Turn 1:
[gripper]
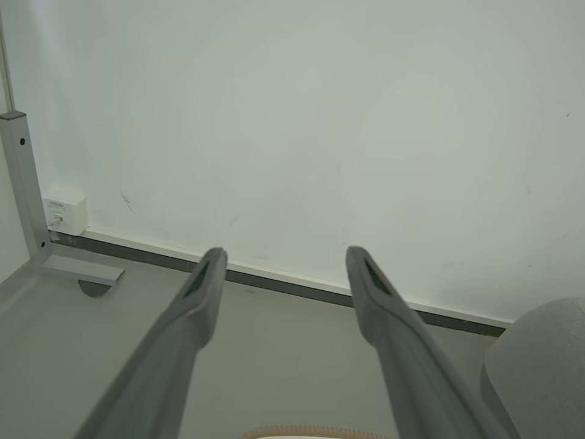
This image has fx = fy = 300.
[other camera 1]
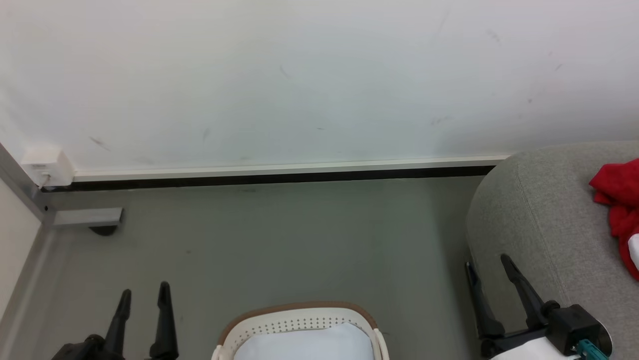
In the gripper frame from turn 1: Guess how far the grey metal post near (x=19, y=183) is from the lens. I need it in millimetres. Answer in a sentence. Its depth is about 504 mm.
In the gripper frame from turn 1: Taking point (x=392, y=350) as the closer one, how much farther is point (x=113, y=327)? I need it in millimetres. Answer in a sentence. That's about 529 mm.
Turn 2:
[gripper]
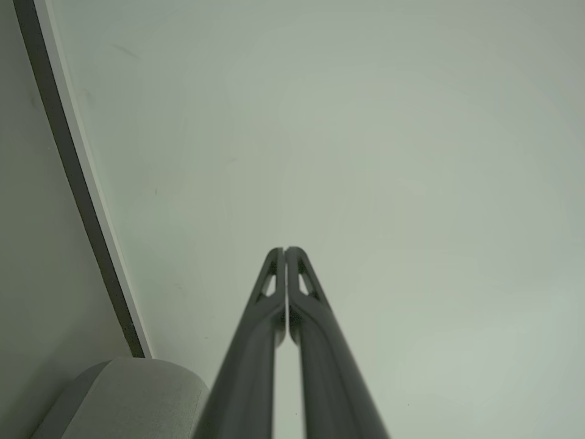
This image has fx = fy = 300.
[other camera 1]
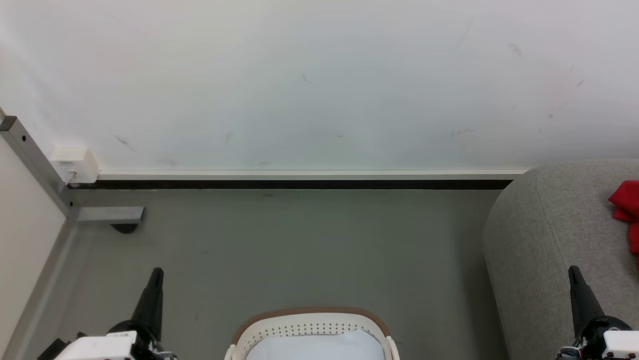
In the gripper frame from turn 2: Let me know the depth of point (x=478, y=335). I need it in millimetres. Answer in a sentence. Point (x=478, y=335) sits about 864 mm away.
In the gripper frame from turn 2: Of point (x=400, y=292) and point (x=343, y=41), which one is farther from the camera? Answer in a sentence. That's point (x=400, y=292).
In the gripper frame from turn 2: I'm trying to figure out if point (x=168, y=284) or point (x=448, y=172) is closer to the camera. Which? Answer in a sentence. Point (x=448, y=172) is nearer the lens.
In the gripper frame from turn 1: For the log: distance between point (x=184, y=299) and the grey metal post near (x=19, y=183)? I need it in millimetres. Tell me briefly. About 633 mm, straight-line.
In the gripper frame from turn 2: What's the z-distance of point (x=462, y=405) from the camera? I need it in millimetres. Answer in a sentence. Its depth is about 1031 mm.
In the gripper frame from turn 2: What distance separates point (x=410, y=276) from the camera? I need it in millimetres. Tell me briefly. Estimated at 772 mm.
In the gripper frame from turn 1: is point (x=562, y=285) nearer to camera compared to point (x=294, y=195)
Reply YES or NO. NO.
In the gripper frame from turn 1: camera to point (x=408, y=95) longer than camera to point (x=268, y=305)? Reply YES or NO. NO.
